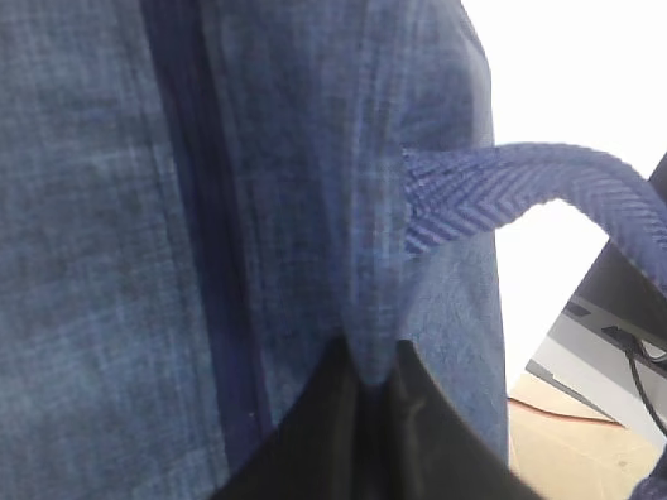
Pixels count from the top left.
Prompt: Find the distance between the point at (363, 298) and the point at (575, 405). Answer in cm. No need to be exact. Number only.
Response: 123

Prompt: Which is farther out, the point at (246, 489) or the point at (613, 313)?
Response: point at (613, 313)

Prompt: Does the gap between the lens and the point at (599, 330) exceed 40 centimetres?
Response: Yes

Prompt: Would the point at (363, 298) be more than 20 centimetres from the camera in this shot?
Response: No

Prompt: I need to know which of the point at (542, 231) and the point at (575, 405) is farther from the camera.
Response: point at (575, 405)

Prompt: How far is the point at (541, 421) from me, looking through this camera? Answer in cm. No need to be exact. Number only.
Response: 123

